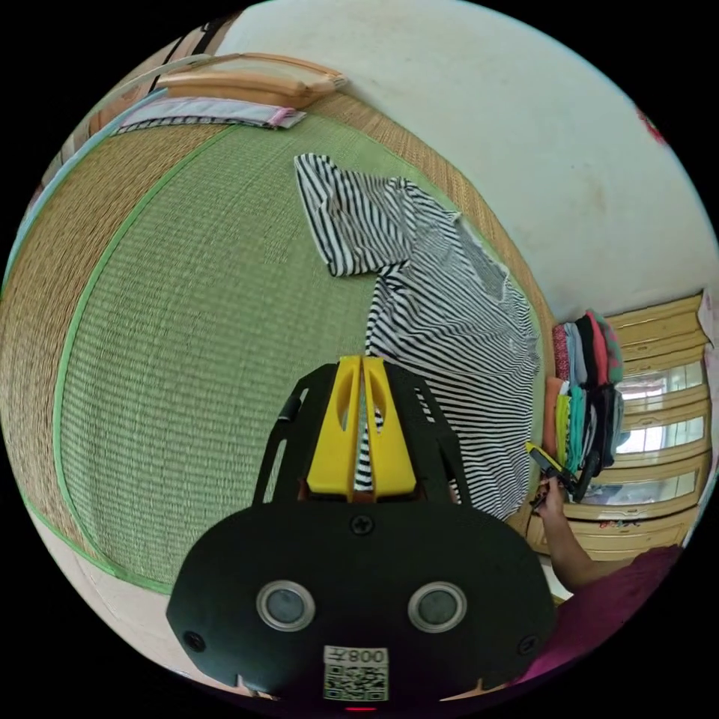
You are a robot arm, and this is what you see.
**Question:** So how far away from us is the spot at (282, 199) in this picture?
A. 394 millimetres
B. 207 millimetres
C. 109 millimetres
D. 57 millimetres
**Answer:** B

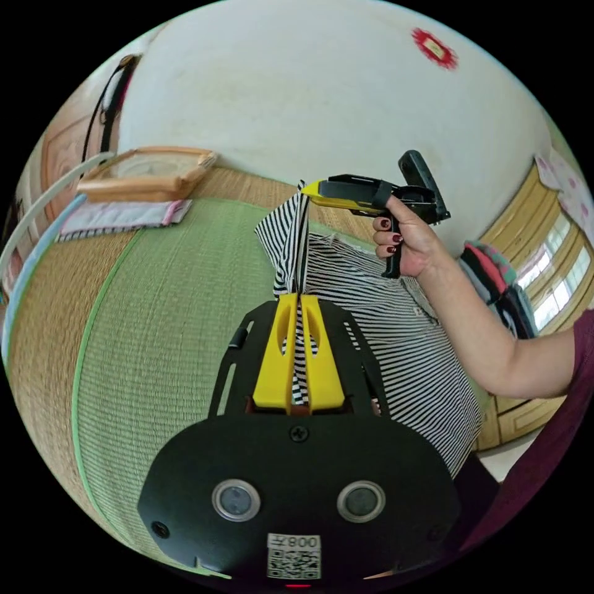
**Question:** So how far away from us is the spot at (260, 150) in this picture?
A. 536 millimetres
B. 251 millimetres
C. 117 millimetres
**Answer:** A

